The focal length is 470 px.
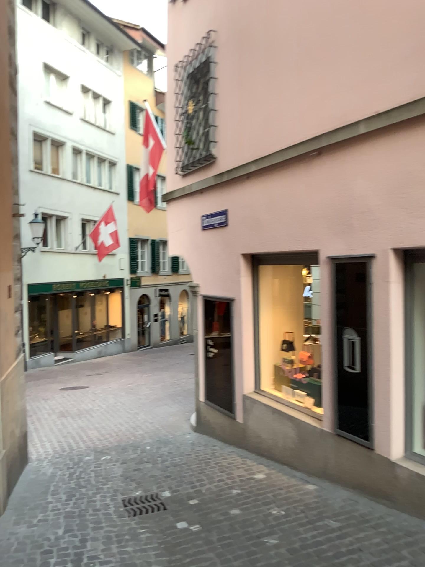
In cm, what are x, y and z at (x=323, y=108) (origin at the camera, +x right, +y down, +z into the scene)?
(103, -162, 441)

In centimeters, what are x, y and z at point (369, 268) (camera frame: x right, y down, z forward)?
(131, -12, 396)

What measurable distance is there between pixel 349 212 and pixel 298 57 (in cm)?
177

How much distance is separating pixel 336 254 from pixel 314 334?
33.9 inches

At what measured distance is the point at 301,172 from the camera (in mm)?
4750

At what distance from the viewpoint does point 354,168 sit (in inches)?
162

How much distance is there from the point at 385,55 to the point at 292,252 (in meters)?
1.98

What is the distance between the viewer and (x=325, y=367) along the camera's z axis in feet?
14.8

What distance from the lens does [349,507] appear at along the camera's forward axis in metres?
3.92

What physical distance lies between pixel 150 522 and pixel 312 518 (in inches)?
52.9

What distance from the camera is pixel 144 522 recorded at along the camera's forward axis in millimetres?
3979

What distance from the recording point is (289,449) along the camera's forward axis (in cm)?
500

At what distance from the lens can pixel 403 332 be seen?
152 inches

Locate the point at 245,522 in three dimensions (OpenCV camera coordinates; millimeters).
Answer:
(263, 1958, 3832)

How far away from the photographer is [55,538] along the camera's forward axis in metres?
3.72

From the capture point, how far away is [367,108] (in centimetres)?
396
